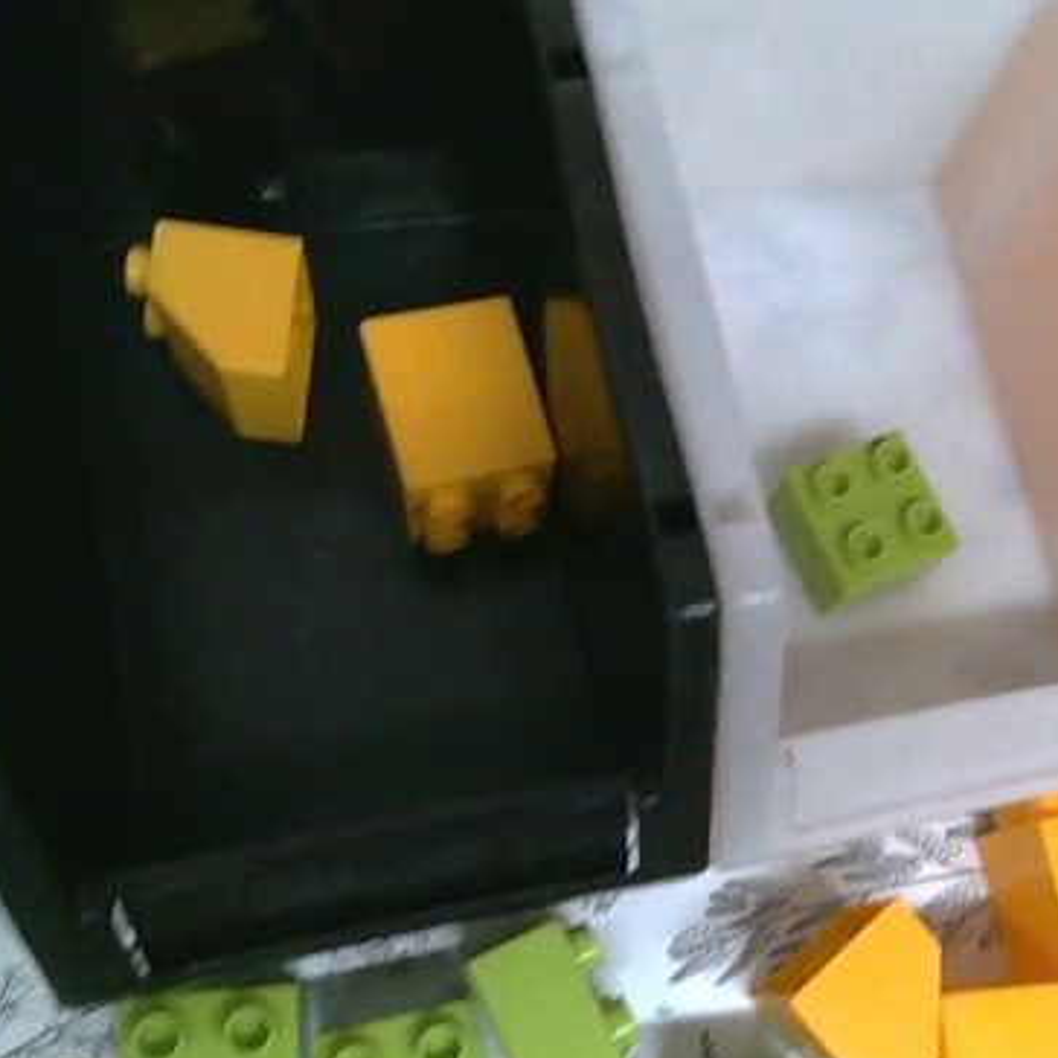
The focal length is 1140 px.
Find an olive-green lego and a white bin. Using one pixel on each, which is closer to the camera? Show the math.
Olive-green lego: at (858, 521), depth ~ 25.7 cm
White bin: at (925, 219), depth ~ 30.3 cm
Depths: 25.7 < 30.3
Answer: olive-green lego
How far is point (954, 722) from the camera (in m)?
0.226
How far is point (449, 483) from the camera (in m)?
0.229
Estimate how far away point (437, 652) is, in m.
0.250
